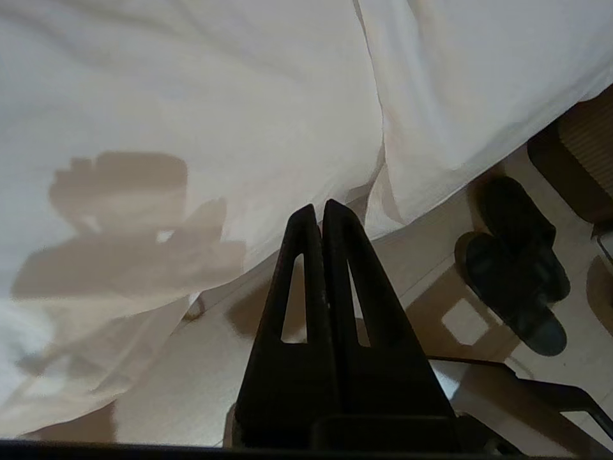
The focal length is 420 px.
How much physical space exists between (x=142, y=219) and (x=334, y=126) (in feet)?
0.504

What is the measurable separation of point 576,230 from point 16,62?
3.603 ft

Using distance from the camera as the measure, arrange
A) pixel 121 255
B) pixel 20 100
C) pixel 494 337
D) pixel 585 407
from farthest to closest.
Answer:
pixel 494 337, pixel 585 407, pixel 121 255, pixel 20 100

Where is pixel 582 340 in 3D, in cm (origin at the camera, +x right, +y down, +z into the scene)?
(60.6, 24.4, 93.1)

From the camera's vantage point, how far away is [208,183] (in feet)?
0.866

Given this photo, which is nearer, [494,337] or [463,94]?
[463,94]

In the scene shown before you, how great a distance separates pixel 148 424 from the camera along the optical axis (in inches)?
25.72

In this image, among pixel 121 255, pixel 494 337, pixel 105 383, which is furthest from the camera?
pixel 494 337

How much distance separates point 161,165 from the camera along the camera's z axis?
0.788ft

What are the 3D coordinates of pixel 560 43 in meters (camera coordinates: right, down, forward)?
(0.201, -0.147, 0.337)

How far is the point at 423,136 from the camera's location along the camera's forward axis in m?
0.336

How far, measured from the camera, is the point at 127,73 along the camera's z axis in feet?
0.740

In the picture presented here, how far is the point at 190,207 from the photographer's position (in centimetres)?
26.3

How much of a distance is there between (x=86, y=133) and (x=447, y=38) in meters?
0.251

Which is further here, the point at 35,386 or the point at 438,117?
the point at 438,117

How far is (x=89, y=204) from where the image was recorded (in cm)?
22.1

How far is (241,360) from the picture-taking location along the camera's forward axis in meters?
0.711

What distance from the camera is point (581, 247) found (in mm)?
976

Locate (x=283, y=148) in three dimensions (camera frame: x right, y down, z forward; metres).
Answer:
(-0.016, -0.057, 0.290)

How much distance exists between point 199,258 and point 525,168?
0.919 m

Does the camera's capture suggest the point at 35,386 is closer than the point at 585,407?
Yes

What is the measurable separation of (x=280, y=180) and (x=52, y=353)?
0.611ft
